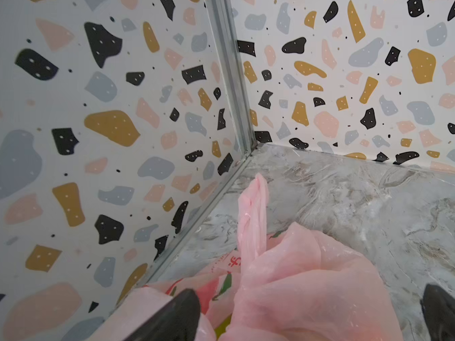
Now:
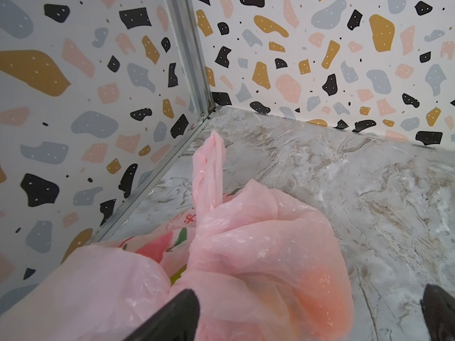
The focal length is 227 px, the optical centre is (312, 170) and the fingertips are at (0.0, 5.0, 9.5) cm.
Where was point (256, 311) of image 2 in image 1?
out of view
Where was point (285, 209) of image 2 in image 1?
[328, 254]
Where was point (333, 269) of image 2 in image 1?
[386, 329]
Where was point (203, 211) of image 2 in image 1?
[248, 257]
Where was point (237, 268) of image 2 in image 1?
[281, 323]
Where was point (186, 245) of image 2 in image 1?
[231, 294]
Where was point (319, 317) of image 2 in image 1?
out of view
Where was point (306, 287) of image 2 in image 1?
out of view
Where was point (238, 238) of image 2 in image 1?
[282, 290]
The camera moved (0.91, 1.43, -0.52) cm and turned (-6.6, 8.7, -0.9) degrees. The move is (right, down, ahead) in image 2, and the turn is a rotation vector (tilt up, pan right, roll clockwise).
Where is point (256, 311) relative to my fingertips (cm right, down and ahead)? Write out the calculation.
Match in image 1: out of view, so can't triangulate
Depth ≈ 16.4 cm
Right of the camera ≈ -4.0 cm
Down from the camera ≈ 9.5 cm
From the fingertips = (right, down, depth) − fingertips = (-4.0, 9.5, 16.4) − (0.0, 5.0, 9.5) = (-4.0, 4.5, 6.9) cm
Is that point where the fingertips would close? no
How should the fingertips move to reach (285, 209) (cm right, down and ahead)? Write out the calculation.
Match in image 1: (328, 254)
Lens distortion: small, but non-square pixels can throw off triangulation
Depth ≈ 25.0 cm
Right of the camera ≈ -2.9 cm
Down from the camera ≈ 4.0 cm
From the fingertips = (right, down, depth) − fingertips = (-2.9, 4.0, 25.0) − (0.0, 5.0, 9.5) = (-2.9, -1.0, 15.5) cm
Is that point where the fingertips would close? no
